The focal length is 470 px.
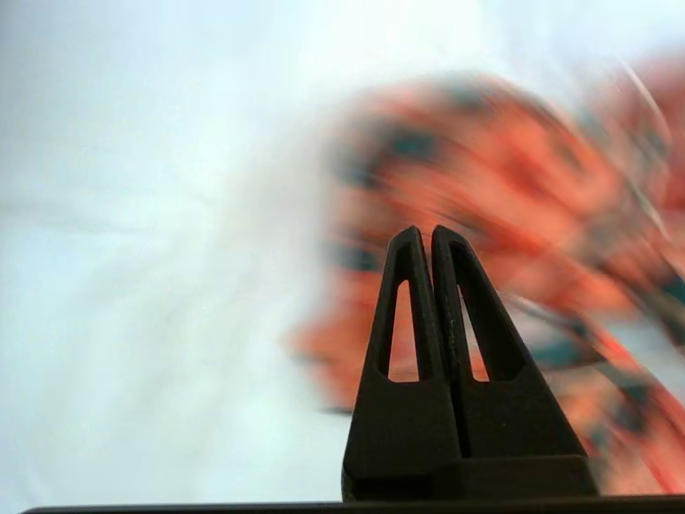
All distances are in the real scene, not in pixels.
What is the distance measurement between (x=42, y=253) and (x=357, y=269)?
234 millimetres

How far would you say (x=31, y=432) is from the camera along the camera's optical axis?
0.354 m

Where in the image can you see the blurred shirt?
(499,164)

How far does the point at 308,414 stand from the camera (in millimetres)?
349

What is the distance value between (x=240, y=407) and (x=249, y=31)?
28.9 cm

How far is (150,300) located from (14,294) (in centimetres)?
9.8

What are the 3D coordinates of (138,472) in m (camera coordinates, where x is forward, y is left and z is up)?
(0.350, 0.148, -0.158)

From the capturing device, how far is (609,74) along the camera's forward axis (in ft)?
1.176

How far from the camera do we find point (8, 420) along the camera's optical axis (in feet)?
1.166

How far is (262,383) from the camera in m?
0.352

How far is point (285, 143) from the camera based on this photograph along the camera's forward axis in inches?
14.42

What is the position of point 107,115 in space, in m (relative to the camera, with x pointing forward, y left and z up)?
(0.373, 0.178, 0.108)

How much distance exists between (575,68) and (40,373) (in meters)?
0.472

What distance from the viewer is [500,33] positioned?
14.46 inches

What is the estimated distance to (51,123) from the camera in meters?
0.375
